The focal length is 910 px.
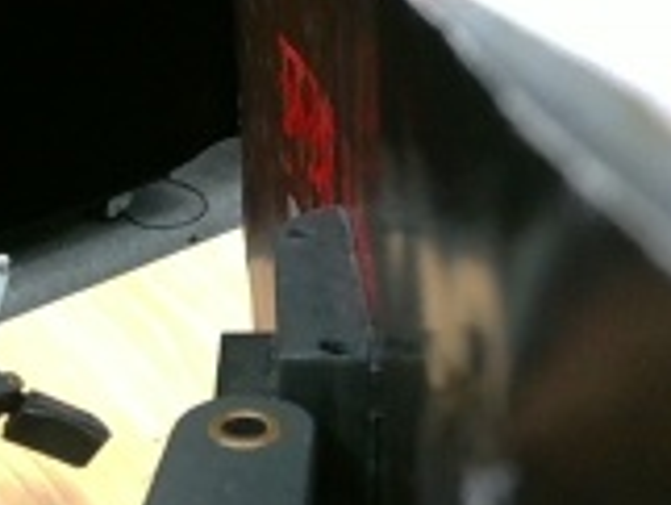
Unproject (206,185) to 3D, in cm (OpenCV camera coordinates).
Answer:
(-30.7, -15.8, 212.7)

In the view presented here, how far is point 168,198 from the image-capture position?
2.081m

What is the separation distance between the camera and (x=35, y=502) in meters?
0.416

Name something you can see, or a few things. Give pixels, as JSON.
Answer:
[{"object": "glossy cover", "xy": [493, 415]}]

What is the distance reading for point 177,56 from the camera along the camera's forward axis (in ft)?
5.724

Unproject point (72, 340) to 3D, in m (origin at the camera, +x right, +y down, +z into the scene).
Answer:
(-0.154, 0.051, 0.524)

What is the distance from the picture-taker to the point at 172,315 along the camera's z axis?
21.43 inches

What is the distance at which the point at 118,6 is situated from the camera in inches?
62.88

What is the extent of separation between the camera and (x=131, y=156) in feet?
5.906

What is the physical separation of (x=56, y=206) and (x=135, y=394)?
1.344m

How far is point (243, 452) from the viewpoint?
0.233ft

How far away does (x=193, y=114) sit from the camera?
1.852 metres
